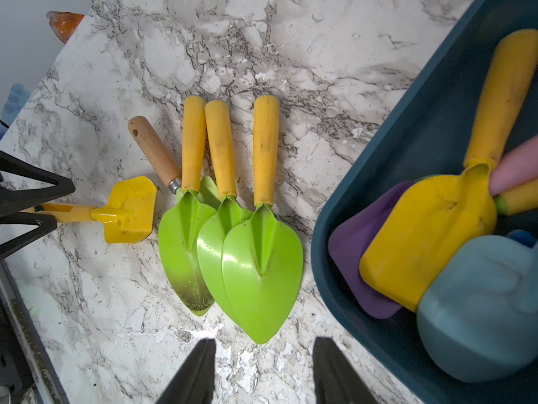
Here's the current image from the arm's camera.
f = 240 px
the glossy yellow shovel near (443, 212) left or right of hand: right
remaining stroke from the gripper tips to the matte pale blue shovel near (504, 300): 1.7 inches
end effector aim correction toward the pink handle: right 6.7 inches and up 2.0 inches
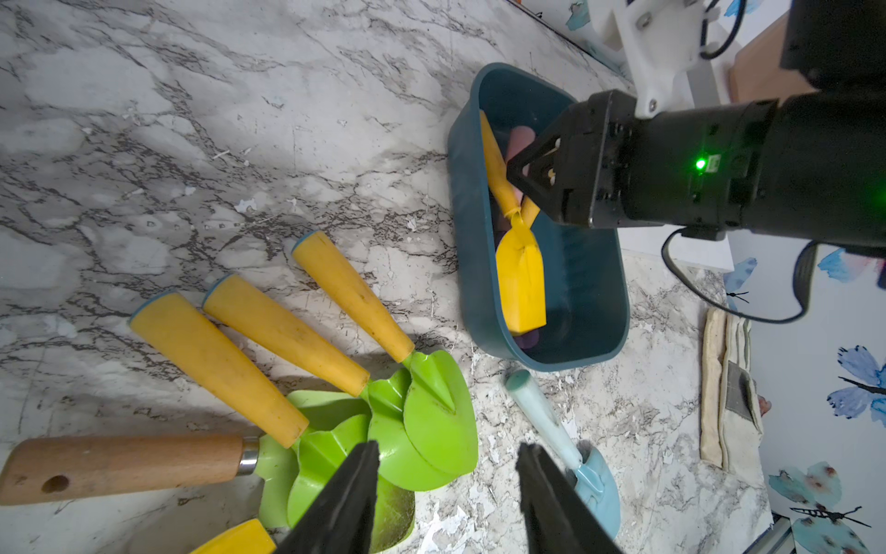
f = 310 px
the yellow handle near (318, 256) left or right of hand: left
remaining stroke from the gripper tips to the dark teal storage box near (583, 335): 7.6 inches
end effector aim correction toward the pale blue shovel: right 5.8 inches and down 8.6 inches
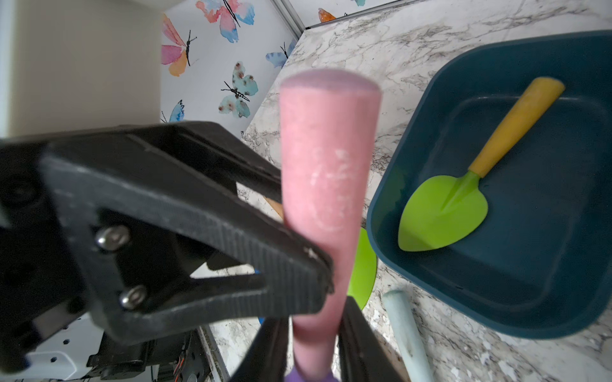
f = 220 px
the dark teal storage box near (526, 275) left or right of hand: right
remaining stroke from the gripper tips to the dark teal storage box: 3.1 inches
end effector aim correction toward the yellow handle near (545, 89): right 8.9 inches and up 3.0 inches
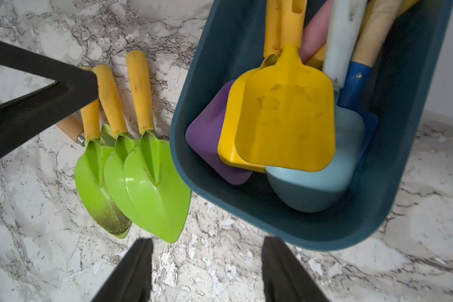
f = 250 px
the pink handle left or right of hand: right
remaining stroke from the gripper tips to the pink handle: 6.4 inches
